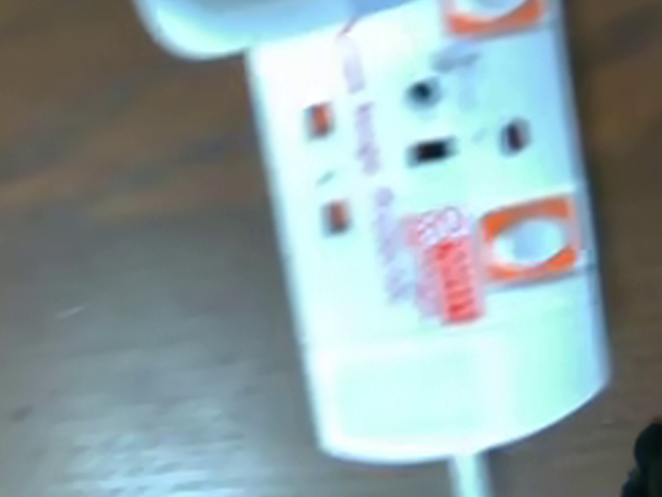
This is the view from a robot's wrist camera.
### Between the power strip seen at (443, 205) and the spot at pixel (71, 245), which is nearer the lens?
the power strip seen at (443, 205)

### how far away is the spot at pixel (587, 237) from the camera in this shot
approximately 210 millimeters

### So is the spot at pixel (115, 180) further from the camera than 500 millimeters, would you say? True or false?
false

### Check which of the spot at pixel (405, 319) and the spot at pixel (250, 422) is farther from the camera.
the spot at pixel (250, 422)

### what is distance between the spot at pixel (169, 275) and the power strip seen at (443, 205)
approximately 78 millimeters

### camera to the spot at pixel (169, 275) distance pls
approximately 237 millimeters

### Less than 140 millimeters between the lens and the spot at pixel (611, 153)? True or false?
false

